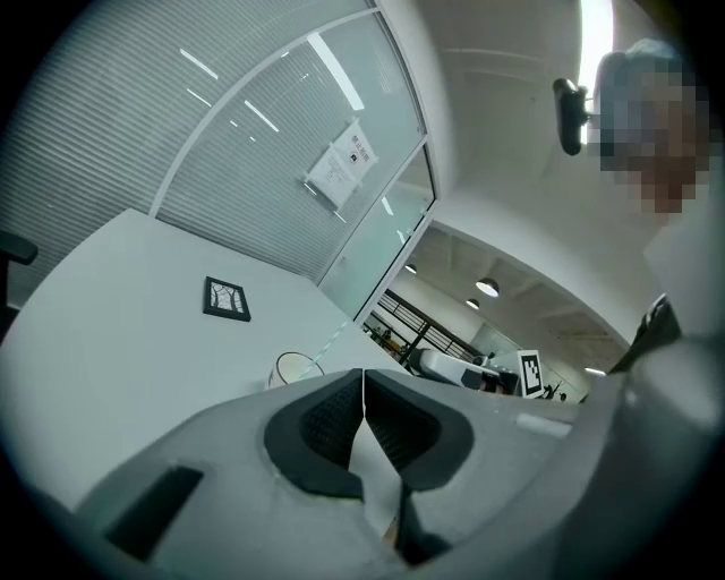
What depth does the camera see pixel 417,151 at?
~1216 mm.
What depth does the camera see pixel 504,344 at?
~4898 mm.
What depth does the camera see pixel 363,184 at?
~1074 mm.
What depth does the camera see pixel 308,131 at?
~650 mm.
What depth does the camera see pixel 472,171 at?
~2010 mm.
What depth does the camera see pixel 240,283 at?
~495 mm.
